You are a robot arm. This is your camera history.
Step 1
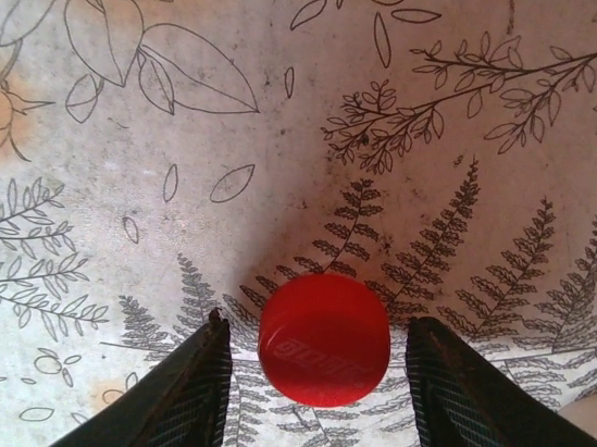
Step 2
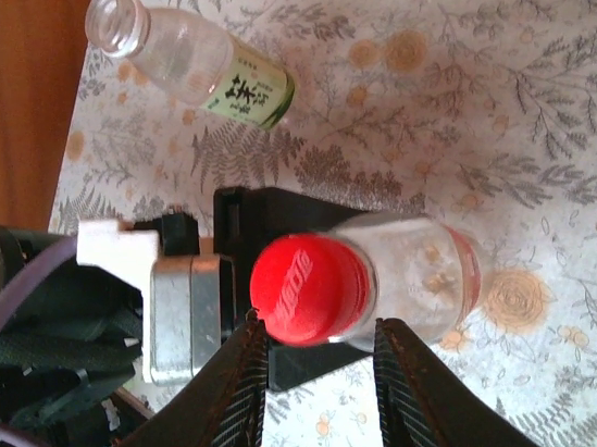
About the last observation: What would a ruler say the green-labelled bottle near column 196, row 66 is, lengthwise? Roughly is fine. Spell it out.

Seven inches.

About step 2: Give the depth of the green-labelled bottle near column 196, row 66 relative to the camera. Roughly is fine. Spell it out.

Twelve inches.

